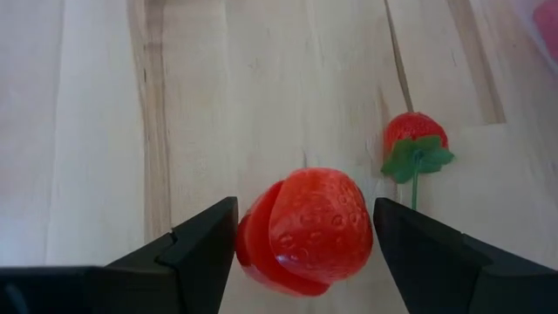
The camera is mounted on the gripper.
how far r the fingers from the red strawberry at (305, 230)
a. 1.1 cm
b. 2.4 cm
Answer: b
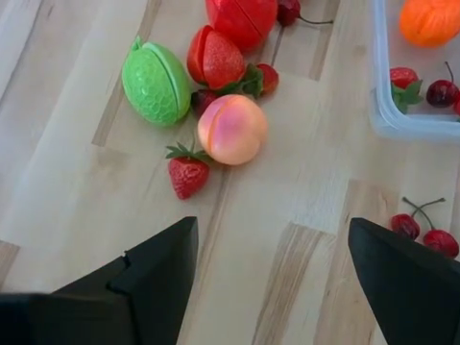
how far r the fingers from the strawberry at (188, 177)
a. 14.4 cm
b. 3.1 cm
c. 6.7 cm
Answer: a
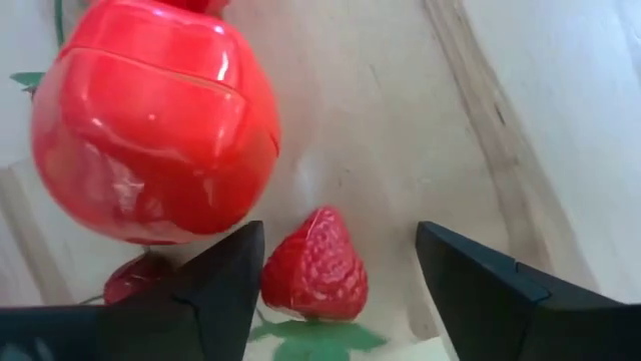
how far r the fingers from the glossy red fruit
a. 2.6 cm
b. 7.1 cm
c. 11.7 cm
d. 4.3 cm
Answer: b
